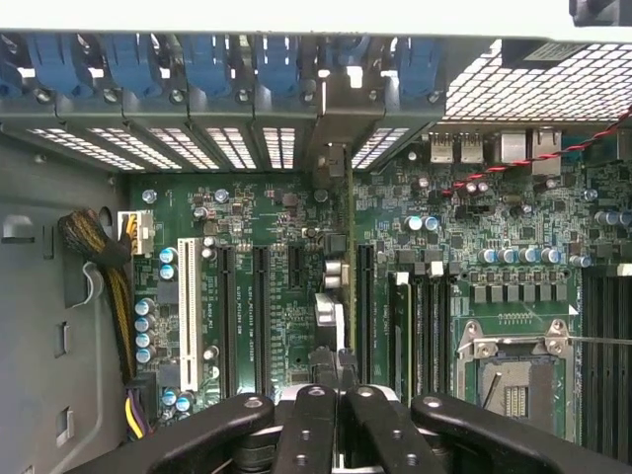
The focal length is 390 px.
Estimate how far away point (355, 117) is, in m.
0.13
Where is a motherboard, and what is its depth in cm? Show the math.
Pixel: (455, 283)
Edges: (136, 299), (582, 294)
Size in the image = sqrt((582 - 136)**2 + (299 - 294)**2) = 446 px
Physical size ~ 27.5 cm
Distance from the camera = focal length * physical size / size in the image = 390 * 27.5 / 446 = 24.0 cm
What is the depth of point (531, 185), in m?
0.24
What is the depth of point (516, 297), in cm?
23.3
